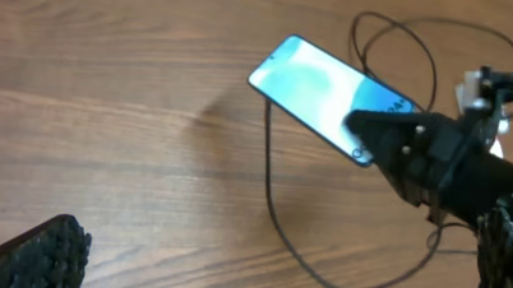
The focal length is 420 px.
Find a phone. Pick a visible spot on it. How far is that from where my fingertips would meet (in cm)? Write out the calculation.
Where the fingertips would meet: at (282, 236), depth ≈ 9.5 cm
Phone: at (309, 83), depth ≈ 40.9 cm
Ahead = object depth - fingertip depth = 40.9 - 9.5 = 31.4 cm
Right of the fingertips ≈ 2.3 cm
Down from the fingertips ≈ -4.0 cm
Total distance = √(ahead² + right² + down²) = √(31.4² + 2.3² + (-4.0)²) = 31.7 cm
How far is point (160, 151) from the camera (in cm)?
49.8
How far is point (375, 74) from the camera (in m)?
0.707
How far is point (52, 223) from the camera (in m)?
0.086
